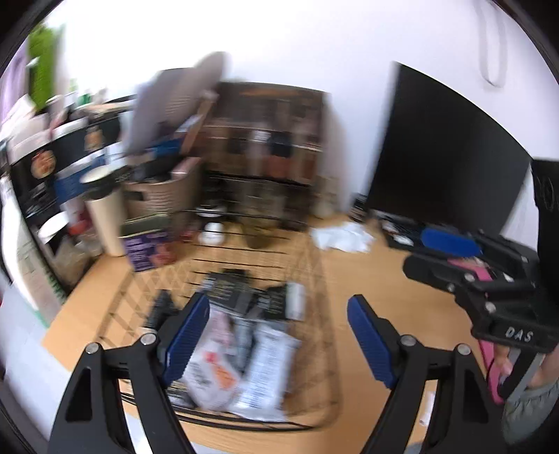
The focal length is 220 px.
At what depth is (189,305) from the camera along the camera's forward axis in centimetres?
9.5

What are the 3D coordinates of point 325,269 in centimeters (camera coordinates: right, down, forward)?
(9.3, 6.3, 41.1)

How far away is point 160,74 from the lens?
204mm

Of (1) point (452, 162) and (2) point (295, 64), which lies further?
(2) point (295, 64)

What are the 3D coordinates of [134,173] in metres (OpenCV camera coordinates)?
(-0.238, -0.106, 0.287)

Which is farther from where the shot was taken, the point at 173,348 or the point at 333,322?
the point at 333,322

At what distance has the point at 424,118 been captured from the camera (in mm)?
292

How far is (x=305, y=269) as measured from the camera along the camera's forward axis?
40.5 cm

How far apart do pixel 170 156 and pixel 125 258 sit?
228mm

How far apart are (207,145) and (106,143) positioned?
222 millimetres

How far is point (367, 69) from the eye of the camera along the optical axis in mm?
371

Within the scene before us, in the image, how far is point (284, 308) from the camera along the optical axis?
0.249 meters

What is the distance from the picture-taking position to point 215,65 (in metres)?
0.321

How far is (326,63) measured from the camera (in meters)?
0.379

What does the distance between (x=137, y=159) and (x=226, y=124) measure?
209mm

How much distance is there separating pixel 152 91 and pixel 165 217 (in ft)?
0.712

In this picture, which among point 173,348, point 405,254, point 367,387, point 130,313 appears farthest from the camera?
point 405,254
